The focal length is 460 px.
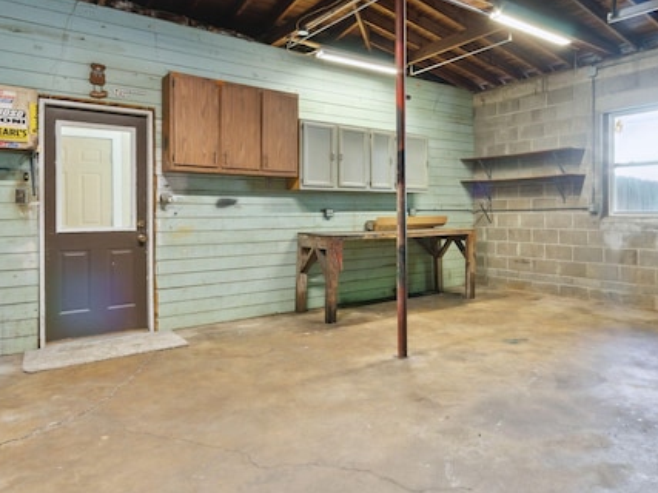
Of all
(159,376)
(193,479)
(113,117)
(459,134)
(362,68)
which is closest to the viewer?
(193,479)

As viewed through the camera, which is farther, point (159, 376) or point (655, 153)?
point (655, 153)

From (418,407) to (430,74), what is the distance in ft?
17.4

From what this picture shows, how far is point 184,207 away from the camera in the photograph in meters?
4.93

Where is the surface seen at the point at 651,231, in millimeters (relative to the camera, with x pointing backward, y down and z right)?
(-4969, -165, 3783)

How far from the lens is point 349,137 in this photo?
5.63m

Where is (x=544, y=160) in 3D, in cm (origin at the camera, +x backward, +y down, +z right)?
(-608, -120, 302)

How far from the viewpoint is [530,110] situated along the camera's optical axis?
245 inches

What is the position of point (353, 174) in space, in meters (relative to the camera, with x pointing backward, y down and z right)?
(-5.69, -0.89, 0.33)

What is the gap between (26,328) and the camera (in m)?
4.34

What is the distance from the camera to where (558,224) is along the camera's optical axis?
19.5 feet

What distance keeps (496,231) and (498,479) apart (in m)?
5.26

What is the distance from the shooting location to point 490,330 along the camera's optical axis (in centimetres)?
444

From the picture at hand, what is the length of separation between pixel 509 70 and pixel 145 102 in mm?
4649

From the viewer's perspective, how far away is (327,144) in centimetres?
547

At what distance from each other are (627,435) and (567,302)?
3.57m

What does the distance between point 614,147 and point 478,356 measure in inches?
145

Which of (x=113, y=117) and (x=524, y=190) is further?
(x=524, y=190)

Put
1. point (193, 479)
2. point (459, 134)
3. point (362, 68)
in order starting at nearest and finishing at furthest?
1. point (193, 479)
2. point (362, 68)
3. point (459, 134)

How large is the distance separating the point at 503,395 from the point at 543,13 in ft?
12.9

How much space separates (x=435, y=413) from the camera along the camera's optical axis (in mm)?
2702

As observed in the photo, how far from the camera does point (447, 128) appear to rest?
680cm

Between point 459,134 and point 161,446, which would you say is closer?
point 161,446
